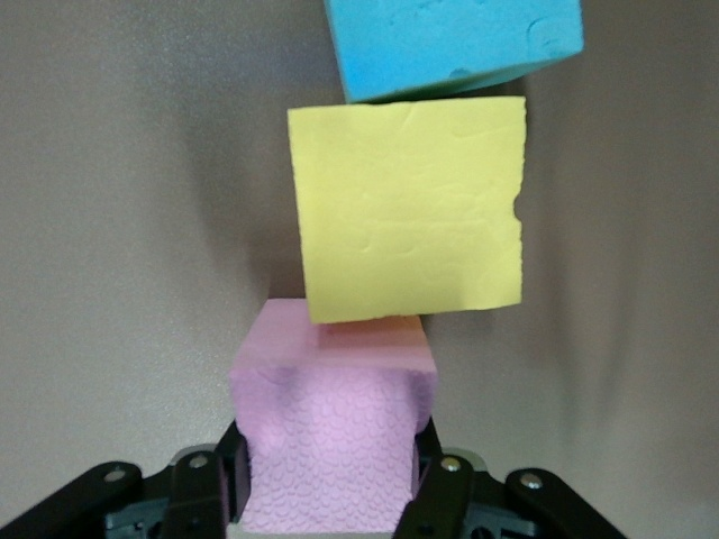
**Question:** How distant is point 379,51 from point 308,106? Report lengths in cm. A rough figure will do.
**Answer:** 6cm

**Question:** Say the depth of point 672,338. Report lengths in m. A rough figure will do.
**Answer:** 0.21m

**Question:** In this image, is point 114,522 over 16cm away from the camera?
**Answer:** no

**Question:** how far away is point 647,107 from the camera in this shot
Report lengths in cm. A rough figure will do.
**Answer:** 18cm

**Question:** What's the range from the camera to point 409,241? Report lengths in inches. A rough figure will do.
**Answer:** 5in

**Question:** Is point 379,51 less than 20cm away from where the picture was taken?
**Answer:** yes

